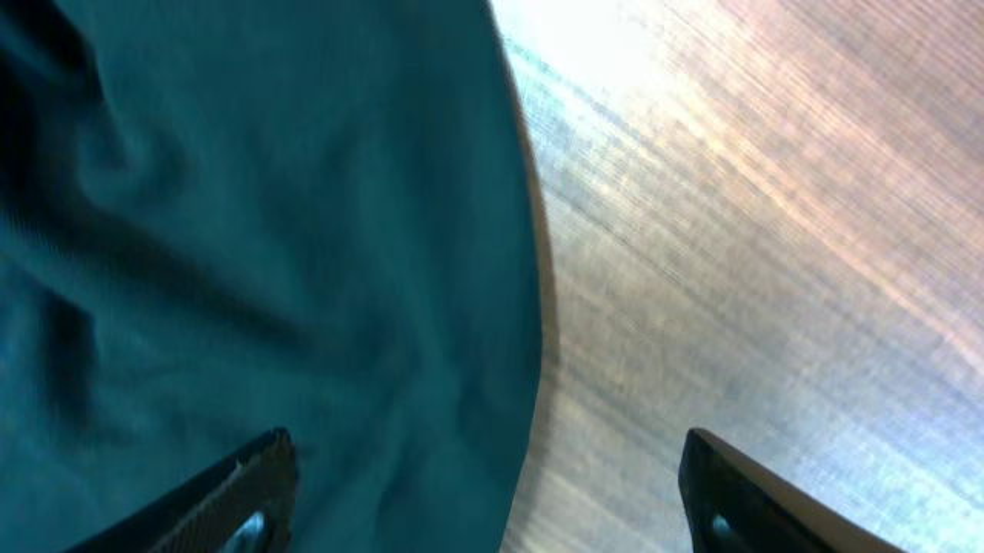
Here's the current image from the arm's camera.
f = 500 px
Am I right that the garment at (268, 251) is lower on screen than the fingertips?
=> no
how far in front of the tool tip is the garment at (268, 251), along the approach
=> 0.077 meters
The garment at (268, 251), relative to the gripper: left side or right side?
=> left
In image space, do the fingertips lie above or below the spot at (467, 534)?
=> above
